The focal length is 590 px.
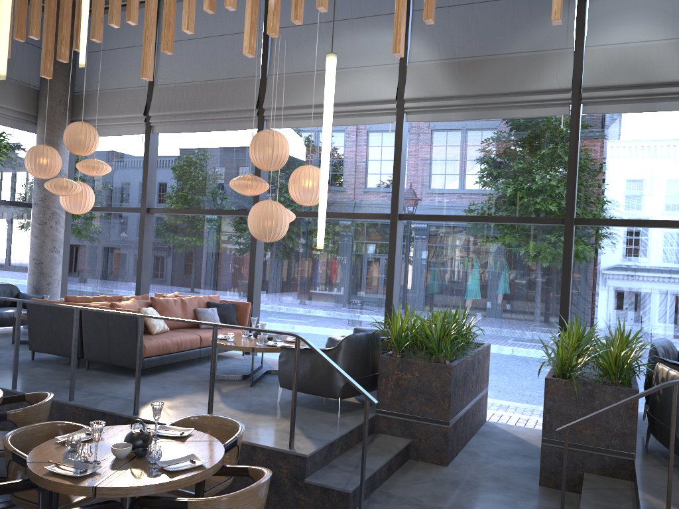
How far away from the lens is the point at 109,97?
9.53 metres

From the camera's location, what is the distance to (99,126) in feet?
31.4

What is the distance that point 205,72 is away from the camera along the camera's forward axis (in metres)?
8.75

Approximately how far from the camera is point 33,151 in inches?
318

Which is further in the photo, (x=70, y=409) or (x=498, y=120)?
(x=498, y=120)

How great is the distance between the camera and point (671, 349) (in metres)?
5.91

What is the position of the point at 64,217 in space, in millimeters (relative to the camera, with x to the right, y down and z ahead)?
(-4532, -607, 9695)

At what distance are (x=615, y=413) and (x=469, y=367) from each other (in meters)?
1.48

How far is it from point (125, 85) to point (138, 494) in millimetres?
7890

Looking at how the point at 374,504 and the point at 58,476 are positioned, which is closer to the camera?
the point at 58,476

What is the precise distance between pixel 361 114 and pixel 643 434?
4.86 metres

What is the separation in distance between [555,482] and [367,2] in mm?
6068

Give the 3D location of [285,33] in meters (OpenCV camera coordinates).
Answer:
(-0.75, -3.08, 8.20)

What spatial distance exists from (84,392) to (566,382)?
14.4 ft

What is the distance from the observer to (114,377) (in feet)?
20.8

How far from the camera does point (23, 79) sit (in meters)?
9.45

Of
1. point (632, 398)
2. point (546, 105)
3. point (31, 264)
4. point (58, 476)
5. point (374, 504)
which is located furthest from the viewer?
point (31, 264)

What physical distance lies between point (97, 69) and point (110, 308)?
201 inches

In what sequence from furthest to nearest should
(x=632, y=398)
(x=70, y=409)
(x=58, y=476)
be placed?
(x=70, y=409), (x=632, y=398), (x=58, y=476)

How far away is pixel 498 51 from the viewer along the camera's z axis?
6949 millimetres

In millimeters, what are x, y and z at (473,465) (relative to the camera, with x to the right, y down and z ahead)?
(1200, 1897, 5281)

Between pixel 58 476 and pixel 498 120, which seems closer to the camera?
pixel 58 476

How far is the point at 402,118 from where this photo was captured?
292 inches
